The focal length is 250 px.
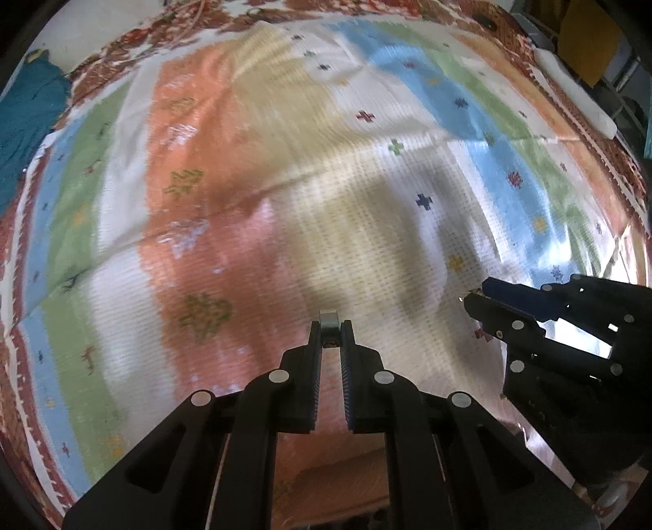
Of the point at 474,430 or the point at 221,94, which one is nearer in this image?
the point at 474,430

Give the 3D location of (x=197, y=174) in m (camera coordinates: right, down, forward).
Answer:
(-0.122, -0.086, 0.194)

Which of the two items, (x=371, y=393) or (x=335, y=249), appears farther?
(x=335, y=249)

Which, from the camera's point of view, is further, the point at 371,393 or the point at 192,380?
the point at 192,380

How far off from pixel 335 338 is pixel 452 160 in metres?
0.197

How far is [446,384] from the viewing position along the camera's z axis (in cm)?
15.7

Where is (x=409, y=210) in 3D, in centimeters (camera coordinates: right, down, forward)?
(6.4, -4.7, 19.1)

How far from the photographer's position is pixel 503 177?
8.38 inches

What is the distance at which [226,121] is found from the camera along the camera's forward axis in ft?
0.693

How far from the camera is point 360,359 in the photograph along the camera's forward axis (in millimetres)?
86

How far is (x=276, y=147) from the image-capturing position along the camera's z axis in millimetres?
199

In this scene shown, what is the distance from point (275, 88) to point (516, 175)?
29.6cm

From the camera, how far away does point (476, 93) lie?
26.7 cm

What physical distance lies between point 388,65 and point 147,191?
1.128 ft

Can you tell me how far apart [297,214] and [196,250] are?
0.082 m

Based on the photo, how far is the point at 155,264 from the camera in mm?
158

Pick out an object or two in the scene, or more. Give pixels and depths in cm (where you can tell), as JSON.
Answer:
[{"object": "striped cloth", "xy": [366, 183], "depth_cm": 19.6}, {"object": "small silver ring", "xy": [329, 319]}, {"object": "teal cloth", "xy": [24, 122]}]

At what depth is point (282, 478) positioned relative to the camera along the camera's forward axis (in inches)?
5.05
